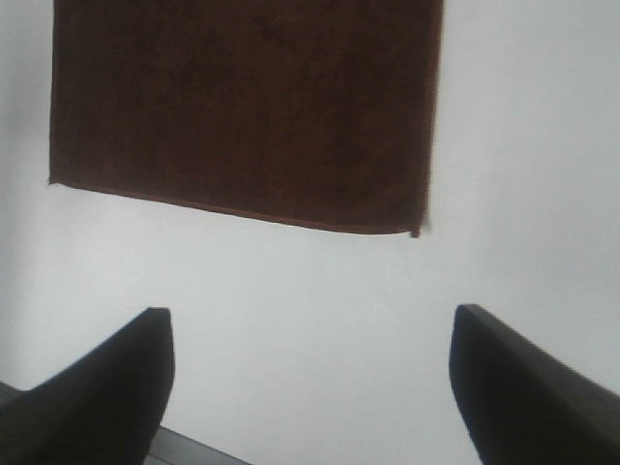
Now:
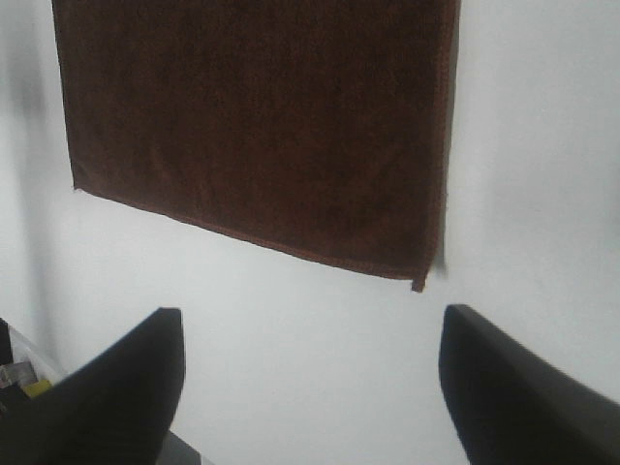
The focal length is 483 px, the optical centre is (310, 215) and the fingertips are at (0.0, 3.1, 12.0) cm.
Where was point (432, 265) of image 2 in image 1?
[422, 221]
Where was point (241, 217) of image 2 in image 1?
[251, 199]
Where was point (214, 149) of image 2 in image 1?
[228, 144]
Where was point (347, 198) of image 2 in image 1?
[353, 178]
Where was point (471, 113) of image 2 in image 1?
[449, 116]
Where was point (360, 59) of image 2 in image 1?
[366, 78]
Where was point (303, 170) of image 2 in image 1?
[314, 159]
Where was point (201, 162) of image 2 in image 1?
[212, 155]
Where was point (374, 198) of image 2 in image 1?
[376, 176]
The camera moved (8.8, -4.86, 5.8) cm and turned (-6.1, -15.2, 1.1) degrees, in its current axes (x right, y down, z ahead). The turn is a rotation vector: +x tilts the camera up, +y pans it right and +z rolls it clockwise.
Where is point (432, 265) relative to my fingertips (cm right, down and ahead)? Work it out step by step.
Match in image 1: (422, 221)
Lens distortion: small
Without the rotation = (422, 221) rotated by (6.1, 15.2, -1.1) degrees = (570, 163)
Disparity in x = 570 - 432 = 138 px
Pixels from centre = 570 - 310 = 260 px
Depth = (focal length * move right - pixels from centre * move ahead) / disparity = (483 * 8.8 - 260 * 5.8) / 138 = (4250.4 - 1508) / 138 = 2742.4 / 138 = 19.9 cm
Right of the camera = (x - centre x) * depth / focal length = (432 - 310) * 19.9 / 483 = 5.0 cm
Down from the camera = (y - centre y) * depth / focal length = (265 - 215) * 19.9 / 483 = 2.1 cm
Offset = (right, down, depth) - fingertips = (5.0, 2.1, 19.9) - (0.0, 3.1, 12.0) = (5.0, -1.0, 7.9) cm
If I closed now, would that point be between the fingertips? no
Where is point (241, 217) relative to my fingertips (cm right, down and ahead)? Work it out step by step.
Match in image 1: (251, 199)
Lens distortion: small
Without the rotation = (251, 199) rotated by (6.1, 15.2, -1.1) degrees = (379, 147)
Disparity in x = 379 - 241 = 138 px
Pixels from centre = 379 - 310 = 69 px
Depth = (focal length * move right - pixels from centre * move ahead) / disparity = (483 * 8.8 - 69 * 5.8) / 138 = (4250.4 - 400.2) / 138 = 3850.2 / 138 = 27.9 cm
Right of the camera = (x - centre x) * depth / focal length = (241 - 310) * 27.9 / 483 = -4.0 cm
Down from the camera = (y - centre y) * depth / focal length = (217 - 215) * 27.9 / 483 = 0.1 cm
Offset = (right, down, depth) - fingertips = (-4.0, 0.1, 27.9) - (0.0, 3.1, 12.0) = (-4.0, -3.0, 15.9) cm
If I closed now, would that point be between the fingertips? no
